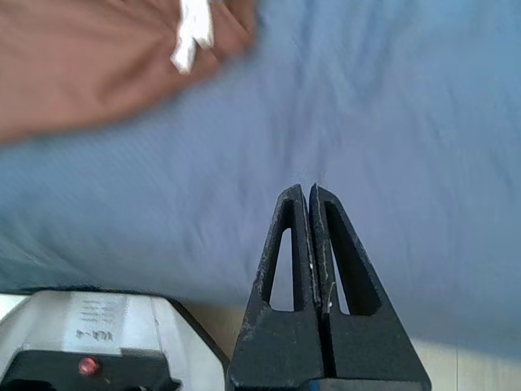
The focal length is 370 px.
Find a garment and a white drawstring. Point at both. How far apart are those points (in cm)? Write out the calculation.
Garment: pixel (64, 68), depth ≈ 39.1 cm
White drawstring: pixel (195, 24), depth ≈ 37.7 cm
Difference in the image plane ≈ 14.7 cm
Depth difference = 39.1 − 37.7 = 1.4 cm
Straight-line distance = √(difference in the image plane² + depth difference²) = √(14.7² + 1.4²) = 14.8 cm
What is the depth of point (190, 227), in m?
0.37
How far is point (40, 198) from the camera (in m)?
0.39
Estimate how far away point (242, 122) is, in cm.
38.0
